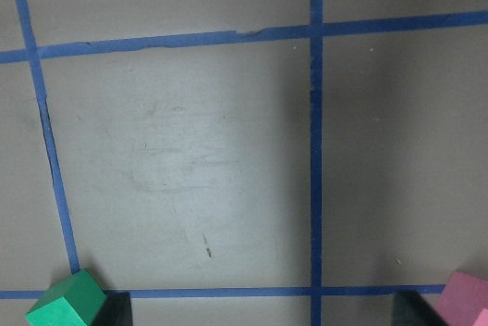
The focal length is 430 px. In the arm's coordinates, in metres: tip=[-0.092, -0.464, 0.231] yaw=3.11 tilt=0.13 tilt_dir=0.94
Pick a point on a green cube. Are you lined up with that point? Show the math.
Green cube: at (61, 316)
Where the gripper would land: (267, 156)
Gap right in the picture ≈ -0.186 m
Gap up in the picture ≈ -0.136 m
Picture right, in the arm's axes = (cos(yaw), sin(yaw)) = (cos(3.11), sin(3.11)) = (-1.000, 0.032)
Picture up, in the arm's axes = (-sin(yaw), cos(yaw)) = (-0.032, -1.000)
Move = gap right * picture right + gap up * picture up = -0.186 * (-1.000, 0.032) + (-0.136) * (-0.032, -1.000) = (0.190, 0.130) m
Goal = tip + move = (-0.092, -0.464) + (0.190, 0.130) = (0.098, -0.334) m
Distance to move = sqrt(0.190^2 + 0.130^2) = 0.230 m
Lined up (within 0.02 m)? 0.230 >= 0.02, so no
